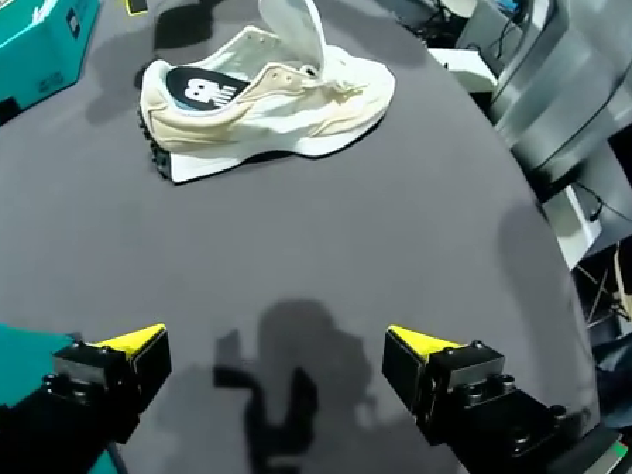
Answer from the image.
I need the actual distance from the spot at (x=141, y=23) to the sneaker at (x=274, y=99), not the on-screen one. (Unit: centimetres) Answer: about 43.4 cm
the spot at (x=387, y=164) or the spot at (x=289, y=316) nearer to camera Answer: the spot at (x=289, y=316)
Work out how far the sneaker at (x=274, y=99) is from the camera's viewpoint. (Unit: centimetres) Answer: about 23.7 cm
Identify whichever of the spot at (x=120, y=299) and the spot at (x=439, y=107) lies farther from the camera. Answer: the spot at (x=439, y=107)
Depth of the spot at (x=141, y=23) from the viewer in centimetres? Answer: about 38.6 cm
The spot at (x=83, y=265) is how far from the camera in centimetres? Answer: about 23.9 cm
